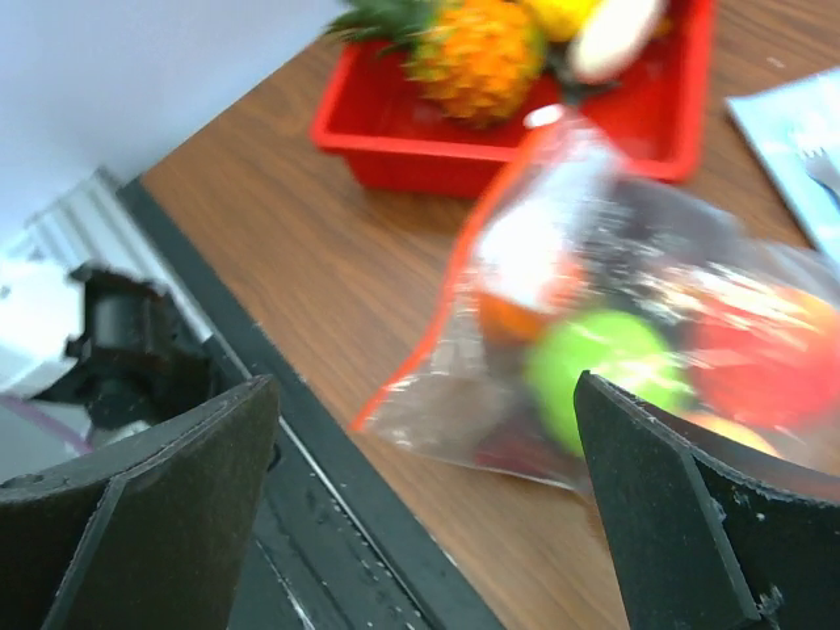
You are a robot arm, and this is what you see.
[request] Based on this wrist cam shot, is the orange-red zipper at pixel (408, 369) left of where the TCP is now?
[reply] Yep.
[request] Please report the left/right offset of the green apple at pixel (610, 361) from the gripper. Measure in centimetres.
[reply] 9.3cm right.
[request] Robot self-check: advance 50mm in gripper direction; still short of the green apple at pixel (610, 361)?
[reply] Yep.
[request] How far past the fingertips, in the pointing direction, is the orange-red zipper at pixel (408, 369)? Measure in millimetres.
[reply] 103mm.
